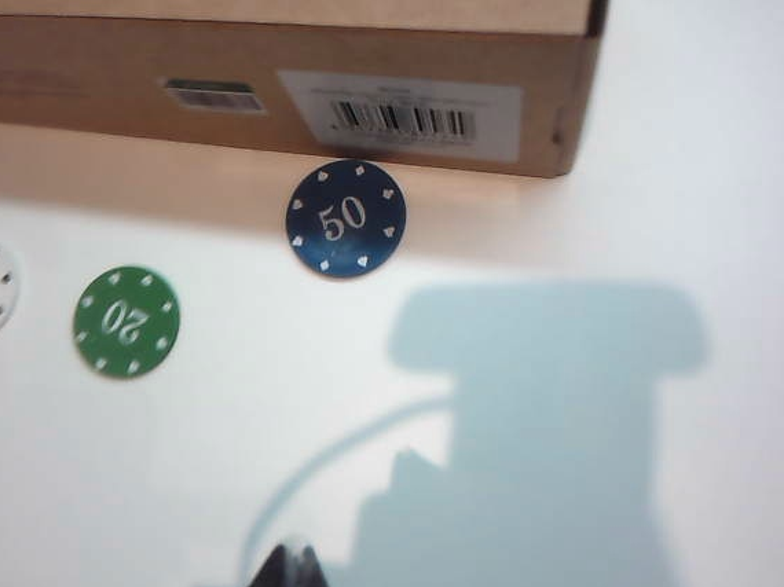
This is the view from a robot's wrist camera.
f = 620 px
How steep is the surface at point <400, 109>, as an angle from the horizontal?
Approximately 87°
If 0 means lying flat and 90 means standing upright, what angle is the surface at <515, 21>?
Approximately 4°
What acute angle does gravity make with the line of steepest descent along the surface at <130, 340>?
Approximately 89°
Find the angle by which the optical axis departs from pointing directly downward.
Approximately 14°
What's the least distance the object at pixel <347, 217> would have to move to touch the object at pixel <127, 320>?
Approximately 42 millimetres
